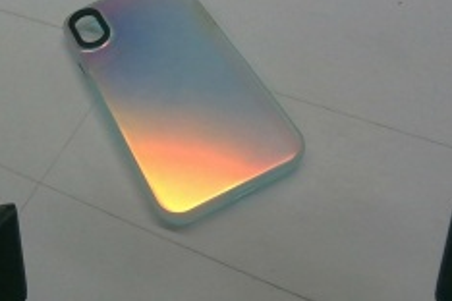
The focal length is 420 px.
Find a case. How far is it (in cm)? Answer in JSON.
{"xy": [184, 97], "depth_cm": 21.8}
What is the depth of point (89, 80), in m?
0.230
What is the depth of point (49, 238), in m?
0.194
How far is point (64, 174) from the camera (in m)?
0.207
